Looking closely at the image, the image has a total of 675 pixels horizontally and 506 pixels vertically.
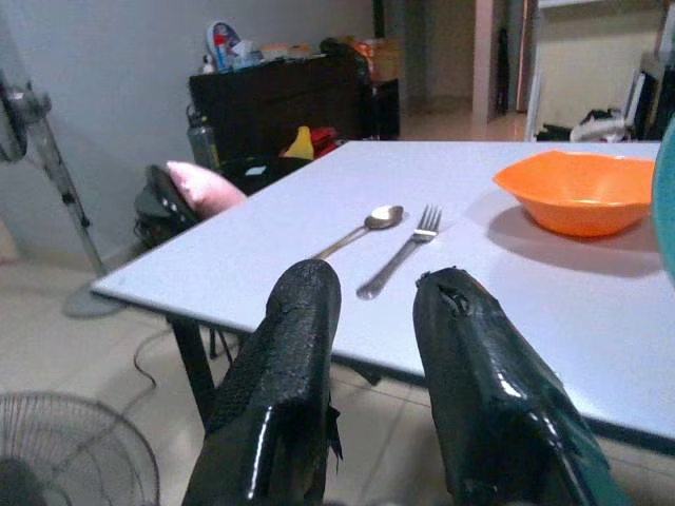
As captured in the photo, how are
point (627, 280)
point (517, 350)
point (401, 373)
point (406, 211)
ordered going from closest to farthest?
point (517, 350), point (401, 373), point (627, 280), point (406, 211)

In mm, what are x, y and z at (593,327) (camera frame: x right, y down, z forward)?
(188, 54, 318)

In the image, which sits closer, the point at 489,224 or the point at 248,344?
the point at 248,344

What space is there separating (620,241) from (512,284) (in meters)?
0.14

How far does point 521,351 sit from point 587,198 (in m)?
0.50

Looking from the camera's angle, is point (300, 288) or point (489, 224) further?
point (489, 224)

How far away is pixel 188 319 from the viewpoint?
0.41 meters

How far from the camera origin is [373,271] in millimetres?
432

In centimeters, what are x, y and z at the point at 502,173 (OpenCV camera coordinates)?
(18.7, -9.6, 49.8)

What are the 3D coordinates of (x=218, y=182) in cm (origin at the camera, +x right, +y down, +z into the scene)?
(-27.9, -16.4, 96.2)

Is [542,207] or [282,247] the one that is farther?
[282,247]

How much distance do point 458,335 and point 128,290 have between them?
1.566 ft

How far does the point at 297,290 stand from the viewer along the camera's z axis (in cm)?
8.1

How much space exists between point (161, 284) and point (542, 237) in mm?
420

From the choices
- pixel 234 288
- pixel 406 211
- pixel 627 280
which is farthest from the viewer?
pixel 406 211

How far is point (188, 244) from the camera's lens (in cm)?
57.1

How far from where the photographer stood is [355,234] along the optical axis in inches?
20.30

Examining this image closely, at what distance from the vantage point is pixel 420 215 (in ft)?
1.78

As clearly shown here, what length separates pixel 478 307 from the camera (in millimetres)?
75

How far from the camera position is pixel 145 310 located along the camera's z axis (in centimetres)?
43.8

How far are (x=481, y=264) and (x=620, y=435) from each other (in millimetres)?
204

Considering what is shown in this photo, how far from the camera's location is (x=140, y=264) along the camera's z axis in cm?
53.3

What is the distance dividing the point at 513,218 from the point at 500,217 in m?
0.01
